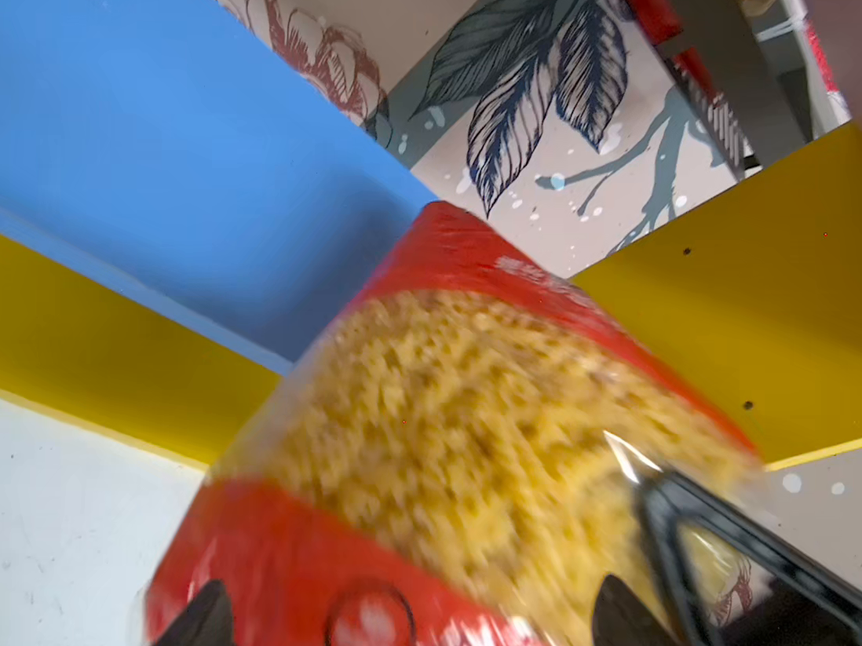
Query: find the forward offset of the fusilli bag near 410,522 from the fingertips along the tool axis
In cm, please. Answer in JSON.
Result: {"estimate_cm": 5}
